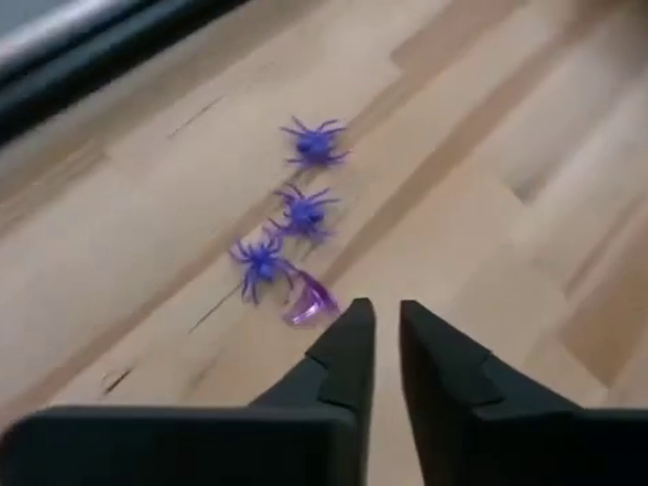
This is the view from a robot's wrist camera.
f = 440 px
gripper line-up move for the small purple plastic spider at pixel (313,141): 29 millimetres to the left and 31 millimetres up.
jaw tips to the purple decoration at pixel (316,303) forward along the approach axis: 79 millimetres.
the purple decoration at pixel (316,303) lateral position vs fingertips: 26 millimetres to the left.
approach-axis distance from the jaw tips to the small purple plastic spider at pixel (313,141): 122 millimetres.
